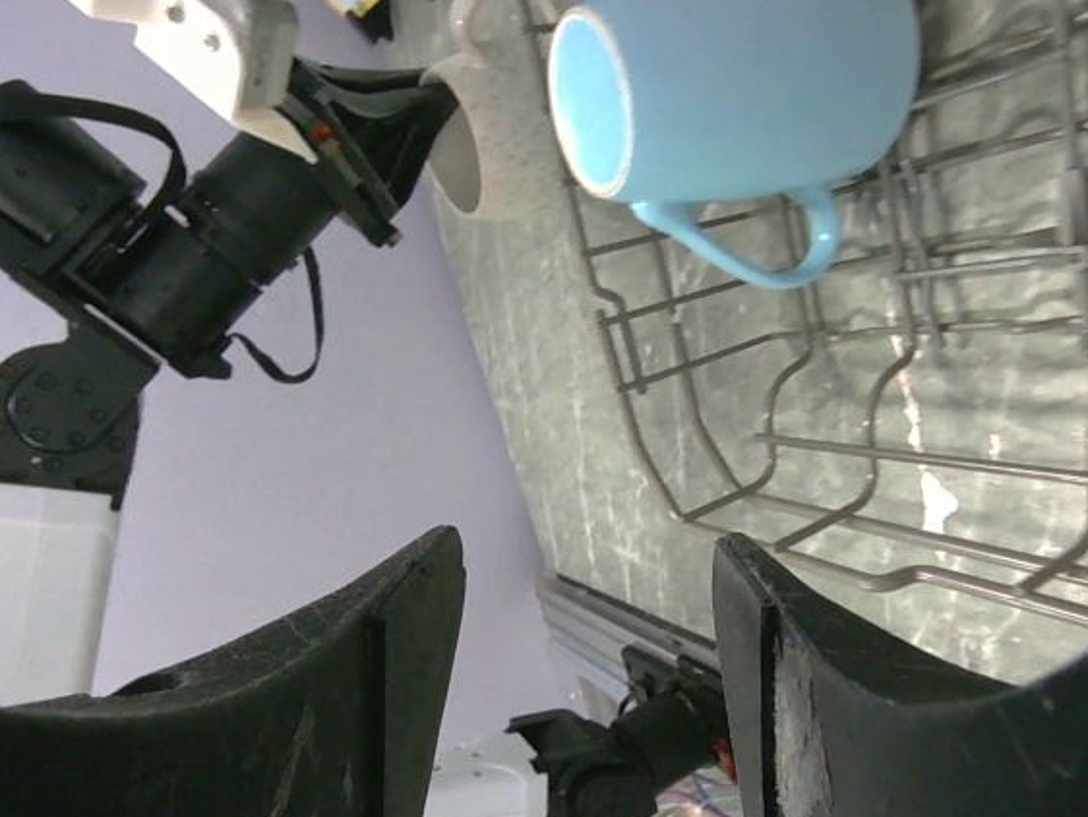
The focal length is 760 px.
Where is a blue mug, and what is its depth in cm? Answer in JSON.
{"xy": [690, 99], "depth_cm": 22.4}
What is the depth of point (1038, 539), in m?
0.288
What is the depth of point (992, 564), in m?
0.310
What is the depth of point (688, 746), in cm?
55.1
